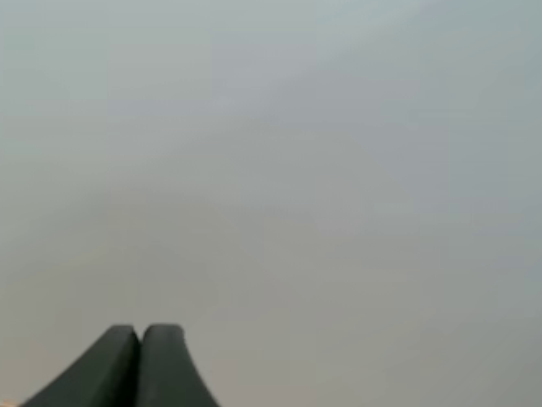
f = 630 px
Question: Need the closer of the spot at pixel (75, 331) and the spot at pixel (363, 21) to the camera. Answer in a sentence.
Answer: In the depth comparison of the spot at pixel (75, 331) and the spot at pixel (363, 21), the closer one is the spot at pixel (363, 21).

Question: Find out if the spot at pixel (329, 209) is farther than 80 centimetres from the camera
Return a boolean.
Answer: false

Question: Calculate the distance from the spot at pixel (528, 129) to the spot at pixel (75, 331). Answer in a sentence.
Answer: A straight line from the spot at pixel (528, 129) to the spot at pixel (75, 331) would be 38.8 centimetres long.

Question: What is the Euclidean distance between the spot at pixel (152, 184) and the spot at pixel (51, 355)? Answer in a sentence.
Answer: The direct distance between the spot at pixel (152, 184) and the spot at pixel (51, 355) works out to 18.3 centimetres.

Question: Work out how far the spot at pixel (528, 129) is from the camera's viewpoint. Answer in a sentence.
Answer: As far as I can tell, the spot at pixel (528, 129) is 46.0 centimetres from the camera.

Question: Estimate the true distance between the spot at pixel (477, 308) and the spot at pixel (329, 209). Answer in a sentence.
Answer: The vector from the spot at pixel (477, 308) to the spot at pixel (329, 209) has a length of 13.9 centimetres.

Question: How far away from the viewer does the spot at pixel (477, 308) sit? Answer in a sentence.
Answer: The distance from the camera to the spot at pixel (477, 308) is 50.2 centimetres.

